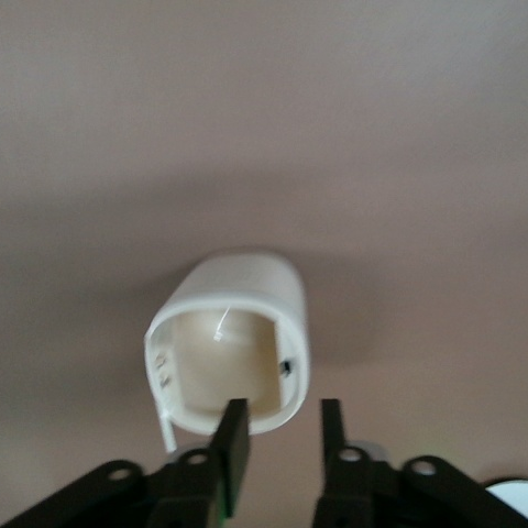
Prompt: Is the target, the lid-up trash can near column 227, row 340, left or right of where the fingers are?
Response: Left.

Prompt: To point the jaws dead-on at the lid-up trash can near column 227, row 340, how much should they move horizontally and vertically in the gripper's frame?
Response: 0.084 m to the left, then 0.064 m down.

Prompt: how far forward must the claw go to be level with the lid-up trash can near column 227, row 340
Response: 0.287 m.

